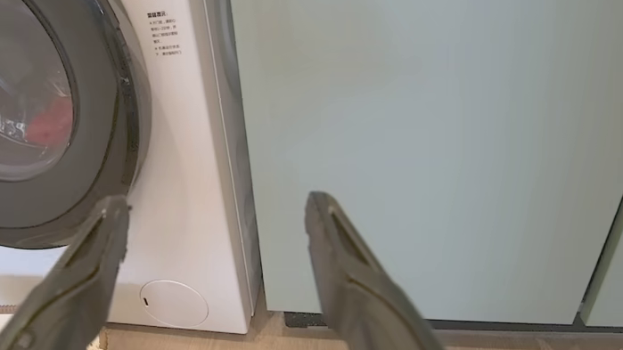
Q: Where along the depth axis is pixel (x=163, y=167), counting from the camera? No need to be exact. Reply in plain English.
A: Pixel (x=163, y=167) has a depth from the camera of 52 cm.
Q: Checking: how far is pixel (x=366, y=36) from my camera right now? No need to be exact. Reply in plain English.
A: The distance from the camera to pixel (x=366, y=36) is 44 cm.
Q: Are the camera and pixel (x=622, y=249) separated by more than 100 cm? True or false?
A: false
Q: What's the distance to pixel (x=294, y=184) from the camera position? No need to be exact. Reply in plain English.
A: Along the camera's viewing axis, pixel (x=294, y=184) is 54 cm out.
